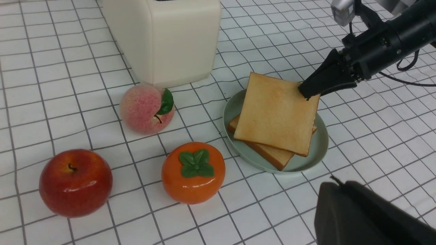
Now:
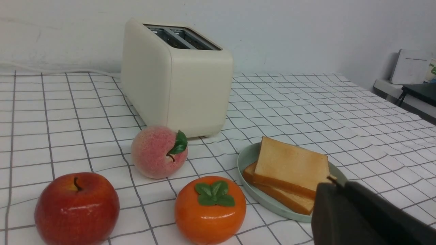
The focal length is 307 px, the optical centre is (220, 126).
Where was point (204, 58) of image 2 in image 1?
[188, 11]
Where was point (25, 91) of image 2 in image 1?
[6, 27]
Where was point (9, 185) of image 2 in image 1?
[12, 147]
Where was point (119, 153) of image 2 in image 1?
[109, 104]
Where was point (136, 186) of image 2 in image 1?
[128, 142]
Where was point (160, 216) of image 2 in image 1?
[150, 174]
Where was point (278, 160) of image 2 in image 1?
[262, 114]
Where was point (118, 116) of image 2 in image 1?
[105, 56]
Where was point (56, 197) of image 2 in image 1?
[54, 181]
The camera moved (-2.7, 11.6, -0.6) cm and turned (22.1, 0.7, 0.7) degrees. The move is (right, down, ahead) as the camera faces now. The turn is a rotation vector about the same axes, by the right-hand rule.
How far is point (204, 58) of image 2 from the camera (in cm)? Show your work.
Same point in image 1: (188, 11)
Lens distortion: small
Corrected for the turn = (188, 11) rotated by (-22.1, -0.7, -0.7) degrees = (186, 135)
Parallax in y = 135 - 58 = 77 px
Pixels from centre = 135 - 126 = 9 px
Depth = (focal length * move down - pixels from centre * move ahead) / parallax = (307 * 11.6 - 9 * (-0.6)) / 77 = (3561.2 - (-5.4)) / 77 = 3566.6 / 77 = 46.3 cm
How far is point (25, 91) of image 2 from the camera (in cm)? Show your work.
Same point in image 1: (6, 27)
Lens distortion: small
Corrected for the turn = (6, 27) rotated by (-22.1, -0.7, -0.7) degrees = (10, 151)
Parallax in y = 151 - 91 = 60 px
Pixels from centre = 151 - 126 = 25 px
Depth = (focal length * move down - pixels from centre * move ahead) / parallax = (307 * 11.6 - 25 * (-0.6)) / 60 = (3561.2 - (-15)) / 60 = 3576.2 / 60 = 59.6 cm
